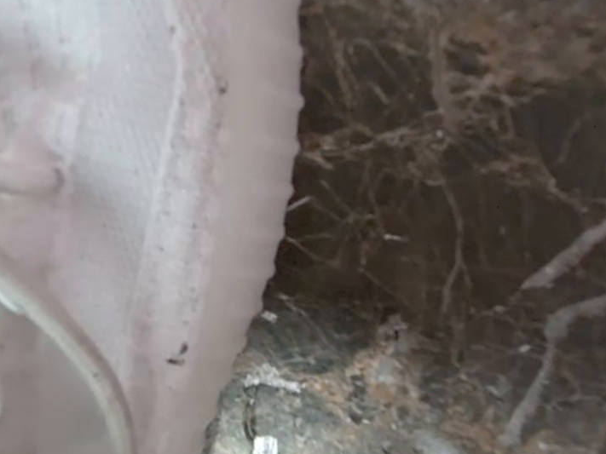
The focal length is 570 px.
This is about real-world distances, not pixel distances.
The estimated distance from point (485, 66) to point (512, 6) is 11mm.
The camera is separated from point (422, 80) by 124mm.
Point (491, 2) sits 121mm from the camera.
